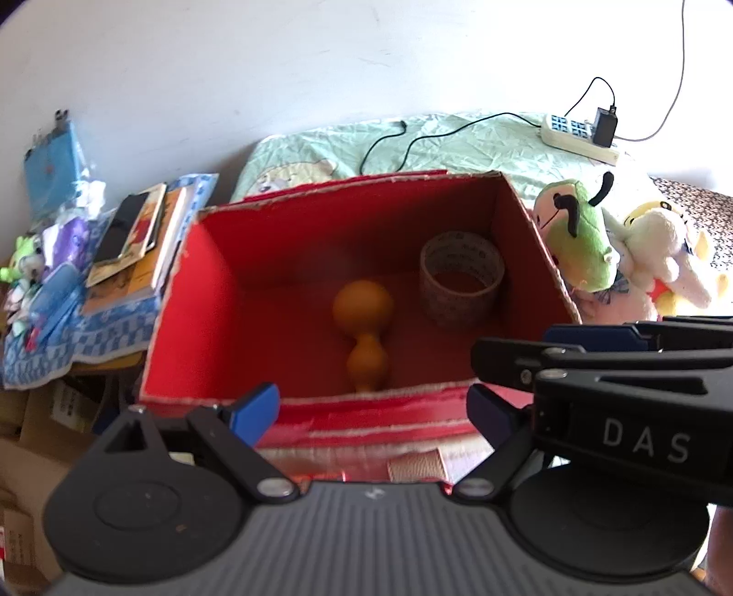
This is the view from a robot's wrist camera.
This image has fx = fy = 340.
(1) Does the surface at x=122, y=95 appear deeper in the image than the surface at x=373, y=441? Return a boolean.
Solution: True
(2) Does the surface at x=443, y=412 appear deeper in the image than the surface at x=548, y=202? Return a boolean.
Solution: False
(3) Does the surface at x=555, y=450 appear deeper in the image than the surface at x=430, y=174? Return a boolean.
Solution: False
(4) i need the depth for the surface at x=661, y=245
No need to be exact.
Solution: 0.24 m
(5) What is the direct line distance between the surface at x=430, y=174 and the surface at x=373, y=441? No need to be exact.
Solution: 0.23 m
(6) Please compute the straight-line distance between the surface at x=548, y=202 and the surface at x=661, y=245. No need to be exact.
Solution: 0.13 m
